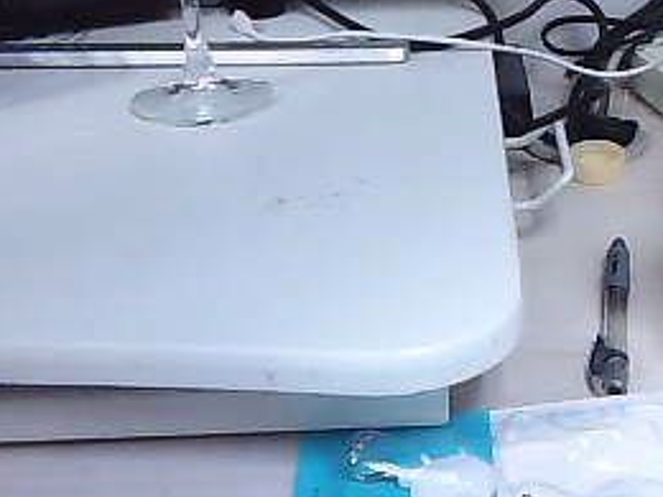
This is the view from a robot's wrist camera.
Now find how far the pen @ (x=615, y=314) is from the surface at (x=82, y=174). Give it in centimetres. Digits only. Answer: 25
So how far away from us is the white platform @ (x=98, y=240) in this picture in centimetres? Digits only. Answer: 48
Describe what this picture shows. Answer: A raised white platform with a clear stemmed glass on it stands on a pale desk, with tangled cables behind it, a pen to the right and blue and white items in front.
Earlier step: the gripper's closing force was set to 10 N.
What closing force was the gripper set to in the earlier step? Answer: The gripper's closing force was set to 10 N.
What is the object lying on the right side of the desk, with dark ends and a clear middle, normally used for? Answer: It is normally used for writing.
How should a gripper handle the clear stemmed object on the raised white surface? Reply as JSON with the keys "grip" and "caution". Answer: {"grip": "hold the stem gently and keep it upright", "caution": "it looks fragile and could tip over or break if squeezed or knocked"}
